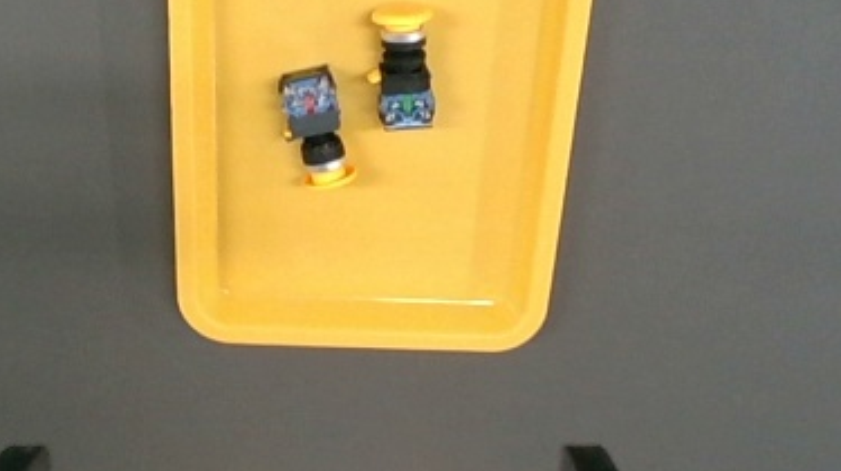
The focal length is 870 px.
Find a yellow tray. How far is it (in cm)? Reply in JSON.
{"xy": [389, 306], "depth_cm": 65.0}
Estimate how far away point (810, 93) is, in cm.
59.6
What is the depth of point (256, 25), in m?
0.577
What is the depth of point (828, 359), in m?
0.672
